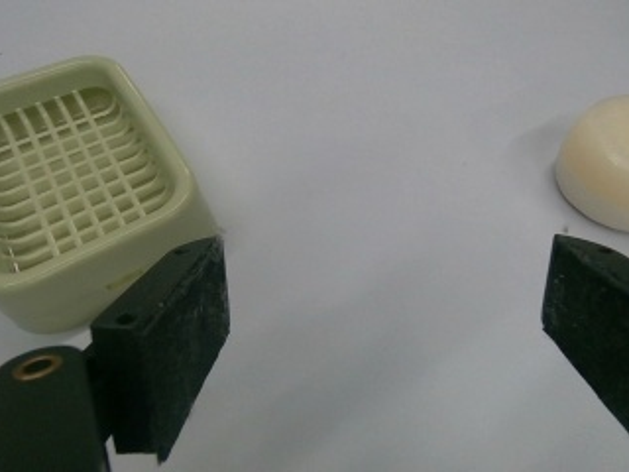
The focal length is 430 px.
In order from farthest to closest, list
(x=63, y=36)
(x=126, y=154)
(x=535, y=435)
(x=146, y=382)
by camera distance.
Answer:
(x=63, y=36), (x=126, y=154), (x=535, y=435), (x=146, y=382)

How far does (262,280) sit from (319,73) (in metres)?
0.14

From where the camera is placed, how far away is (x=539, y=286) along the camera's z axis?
0.583ft

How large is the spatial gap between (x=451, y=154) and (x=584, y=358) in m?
0.16

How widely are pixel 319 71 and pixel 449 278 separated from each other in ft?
0.51

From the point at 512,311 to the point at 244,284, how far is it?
0.11 metres

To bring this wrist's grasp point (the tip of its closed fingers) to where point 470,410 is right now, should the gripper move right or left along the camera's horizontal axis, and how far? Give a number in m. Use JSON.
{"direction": "right", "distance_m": 0.040}

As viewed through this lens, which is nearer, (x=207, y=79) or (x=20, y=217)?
(x=20, y=217)

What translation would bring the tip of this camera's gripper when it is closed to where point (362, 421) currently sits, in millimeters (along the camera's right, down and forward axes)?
(0, 58, 38)

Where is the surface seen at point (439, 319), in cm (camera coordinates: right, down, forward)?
(5.1, 3.4, 17.1)

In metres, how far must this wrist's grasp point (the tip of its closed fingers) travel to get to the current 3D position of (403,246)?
0.08

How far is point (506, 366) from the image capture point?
159 millimetres

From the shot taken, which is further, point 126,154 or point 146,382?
point 126,154

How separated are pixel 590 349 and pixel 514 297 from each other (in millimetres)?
101

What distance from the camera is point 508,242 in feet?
0.62

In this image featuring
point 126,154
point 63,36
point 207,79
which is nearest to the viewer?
point 126,154

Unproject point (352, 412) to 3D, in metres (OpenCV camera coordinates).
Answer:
(0.014, 0.063, 0.152)

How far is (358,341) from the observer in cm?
16.7

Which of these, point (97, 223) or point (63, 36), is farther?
point (63, 36)

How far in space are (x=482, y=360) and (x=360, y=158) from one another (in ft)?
0.38

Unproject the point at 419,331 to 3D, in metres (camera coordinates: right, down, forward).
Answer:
(0.042, 0.038, 0.168)

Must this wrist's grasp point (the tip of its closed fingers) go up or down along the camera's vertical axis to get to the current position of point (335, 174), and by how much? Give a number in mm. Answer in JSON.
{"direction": "up", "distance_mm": 39}

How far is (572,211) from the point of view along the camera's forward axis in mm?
200

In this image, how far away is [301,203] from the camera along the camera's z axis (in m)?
0.21

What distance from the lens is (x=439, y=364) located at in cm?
16.1

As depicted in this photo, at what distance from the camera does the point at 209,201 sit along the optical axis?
208 mm

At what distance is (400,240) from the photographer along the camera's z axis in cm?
19.3
